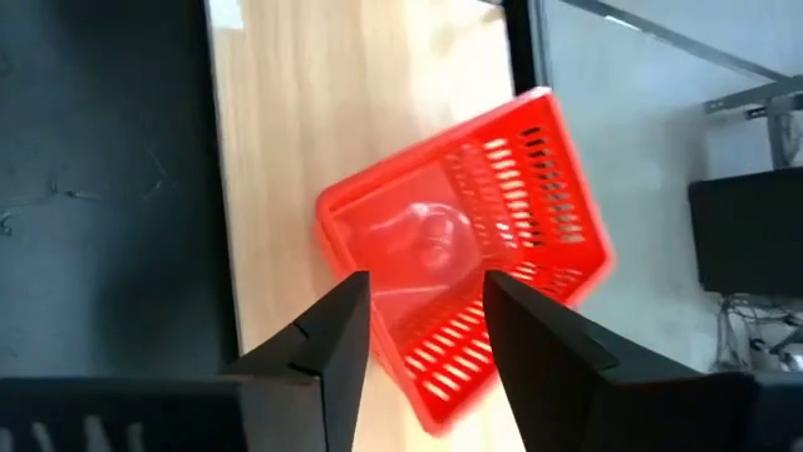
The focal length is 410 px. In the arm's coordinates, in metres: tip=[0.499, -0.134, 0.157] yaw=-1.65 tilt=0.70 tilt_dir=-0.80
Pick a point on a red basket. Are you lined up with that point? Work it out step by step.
Red basket: pixel (471, 239)
Spot straight below the gripper: (310, 289)
Gap right in the picture ~ 0.108 m
Gap up in the picture ~ 0.032 m
Picture right, in the arm's axes = (cos(yaw), sin(yaw)) = (cos(-1.65), sin(-1.65)) = (-0.079, -0.997)
Picture up, in the arm's axes = (-sin(yaw), cos(yaw)) = (0.997, -0.079)
Move = gap right * picture right + gap up * picture up = 0.108 * (-0.079, -0.997) + 0.032 * (0.997, -0.079) = (0.023, -0.110) m
New position = tip + move = (0.499, -0.134) + (0.023, -0.110) = (0.522, -0.244) m
Length of the move = sqrt(0.023**2 + (-0.110)**2) = 0.112 m
Lined up (within 0.02 m)? 0.112 >= 0.02, so no
